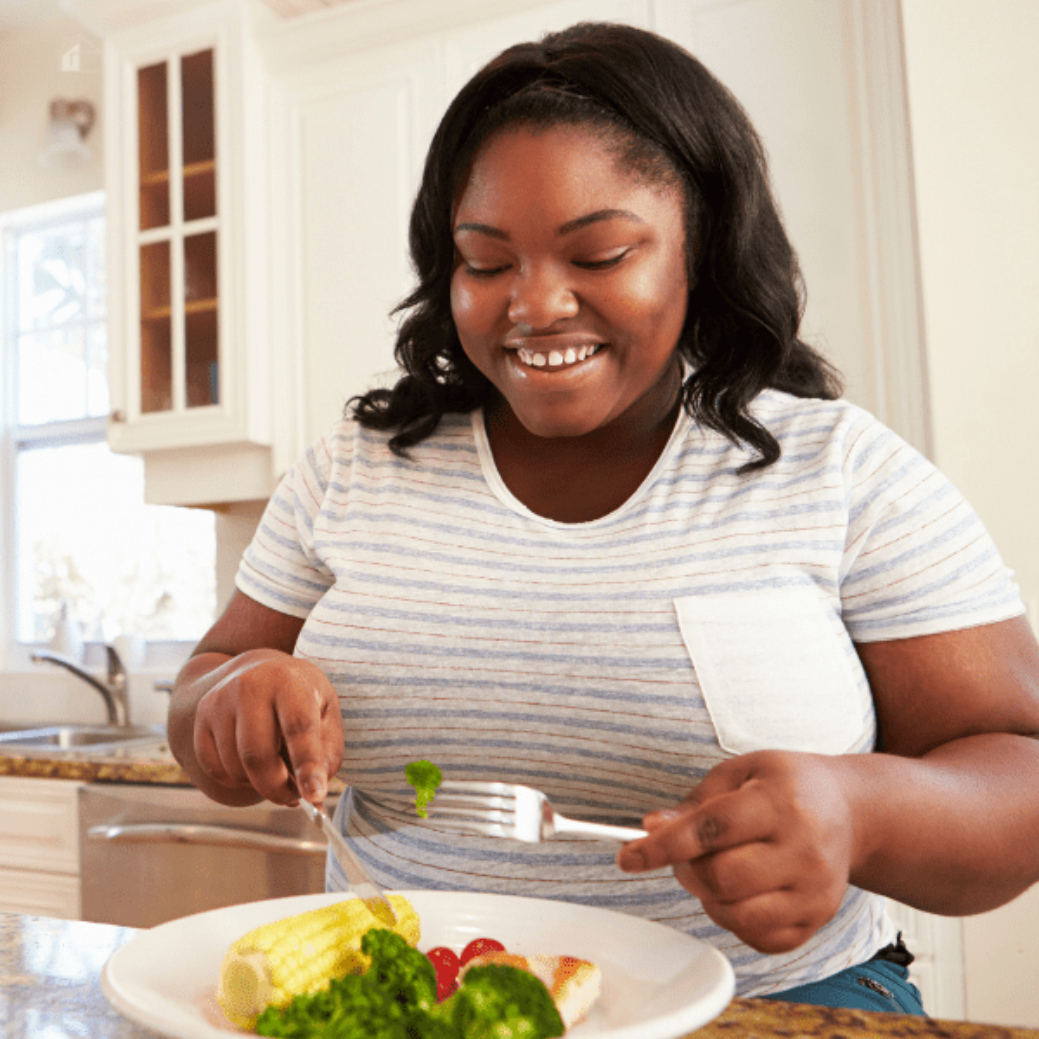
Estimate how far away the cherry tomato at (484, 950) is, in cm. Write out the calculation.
Edge pixels: (459, 961), (503, 945)
Actual span ≈ 2.9 cm
Apparent span = √((503 - 459)² + (961 - 945)²) = 47 px
Focal length ≈ 1000 px
Depth = focal length · actual span / apparent span = 1000 · 2.9 / 47 = 61.7 cm
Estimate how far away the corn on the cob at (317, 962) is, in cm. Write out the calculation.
Edge pixels: (216, 999), (407, 900)
Actual span ≈ 12.2 cm
Apparent span = √((407 - 216)² + (999 - 900)²) = 215 px
Depth = focal length · actual span / apparent span = 1000 · 12.2 / 215 = 56.7 cm
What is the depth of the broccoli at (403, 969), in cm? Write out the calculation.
Edge pixels: (361, 941), (436, 996)
Actual span ≈ 5.0 cm
Apparent span = √((436 - 361)² + (996 - 941)²) = 93 px
Depth = focal length · actual span / apparent span = 1000 · 5.0 / 93 = 53.8 cm
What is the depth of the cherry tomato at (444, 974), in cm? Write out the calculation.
Edge pixels: (437, 946), (449, 996)
Actual span ≈ 3.1 cm
Apparent span = √((449 - 437)² + (996 - 946)²) = 51 px
Depth = focal length · actual span / apparent span = 1000 · 3.1 / 51 = 60.8 cm
